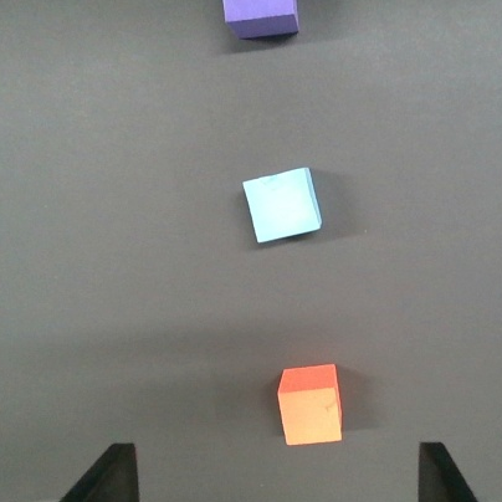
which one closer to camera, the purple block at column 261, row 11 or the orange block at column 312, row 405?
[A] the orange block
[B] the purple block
B
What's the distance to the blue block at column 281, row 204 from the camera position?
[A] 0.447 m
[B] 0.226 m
A
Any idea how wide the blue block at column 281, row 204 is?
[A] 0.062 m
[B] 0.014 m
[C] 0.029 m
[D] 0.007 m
A
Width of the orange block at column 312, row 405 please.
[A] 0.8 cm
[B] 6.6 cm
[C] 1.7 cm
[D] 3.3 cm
B
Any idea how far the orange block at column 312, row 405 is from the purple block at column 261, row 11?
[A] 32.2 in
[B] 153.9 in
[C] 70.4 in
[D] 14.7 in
D
